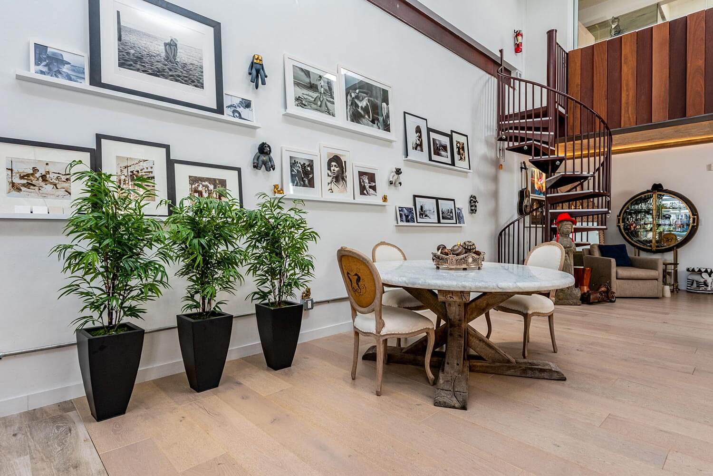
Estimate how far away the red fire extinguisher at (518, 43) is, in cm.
661.3
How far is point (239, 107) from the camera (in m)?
2.947
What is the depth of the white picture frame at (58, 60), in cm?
219.1
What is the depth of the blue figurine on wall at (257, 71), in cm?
300.0
